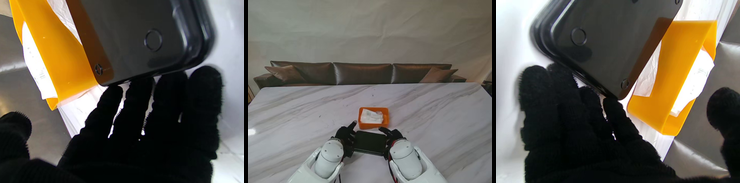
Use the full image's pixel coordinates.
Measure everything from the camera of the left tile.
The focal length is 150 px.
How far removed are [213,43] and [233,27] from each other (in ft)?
0.038

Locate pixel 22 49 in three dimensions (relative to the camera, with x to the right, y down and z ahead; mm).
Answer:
(-372, -159, 496)

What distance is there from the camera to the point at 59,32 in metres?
0.168

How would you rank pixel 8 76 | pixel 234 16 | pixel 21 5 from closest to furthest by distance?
pixel 234 16 → pixel 21 5 → pixel 8 76

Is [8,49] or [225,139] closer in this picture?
[225,139]

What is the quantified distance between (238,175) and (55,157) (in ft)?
1.589

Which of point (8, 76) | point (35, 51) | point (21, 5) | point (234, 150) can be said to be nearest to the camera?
point (234, 150)

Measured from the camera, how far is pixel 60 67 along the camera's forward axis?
0.518ft

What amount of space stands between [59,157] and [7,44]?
442mm

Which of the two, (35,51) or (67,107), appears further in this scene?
(67,107)

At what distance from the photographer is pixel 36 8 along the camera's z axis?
0.525 ft

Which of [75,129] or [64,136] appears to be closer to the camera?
[75,129]

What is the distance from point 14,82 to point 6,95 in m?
0.053

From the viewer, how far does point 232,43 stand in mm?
81

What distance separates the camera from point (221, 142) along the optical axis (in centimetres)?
10.4

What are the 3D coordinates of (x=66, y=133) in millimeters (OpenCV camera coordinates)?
(-199, 152, 493)

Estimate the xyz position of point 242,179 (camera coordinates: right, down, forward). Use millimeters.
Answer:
(76, 56, 102)

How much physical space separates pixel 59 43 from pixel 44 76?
0.213 feet

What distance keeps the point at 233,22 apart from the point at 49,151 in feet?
1.715

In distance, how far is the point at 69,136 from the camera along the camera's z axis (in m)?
0.496

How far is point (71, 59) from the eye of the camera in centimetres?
16.8

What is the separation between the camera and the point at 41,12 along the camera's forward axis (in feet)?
0.532

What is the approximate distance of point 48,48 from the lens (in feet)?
0.507
